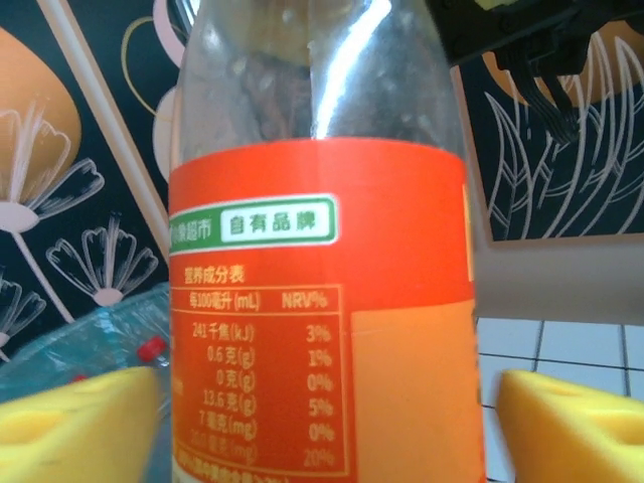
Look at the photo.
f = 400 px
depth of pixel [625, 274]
Relative to the camera, pixel [625, 274] sits at a depth of 591 mm.
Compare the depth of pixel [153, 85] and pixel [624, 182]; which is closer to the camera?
Of pixel [153, 85] and pixel [624, 182], the lower depth value goes to pixel [624, 182].
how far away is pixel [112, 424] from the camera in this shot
Pixel [112, 424] lies at roughly 75 mm from the camera.
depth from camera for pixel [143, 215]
Seen from the camera, pixel [143, 215] lies at a depth of 672 mm.
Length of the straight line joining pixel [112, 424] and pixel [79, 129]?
Pixel [79, 129] lies at a distance from pixel [112, 424] of about 651 mm.
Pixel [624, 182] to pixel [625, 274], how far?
From pixel [624, 182] to pixel [625, 274] it is 143 mm.
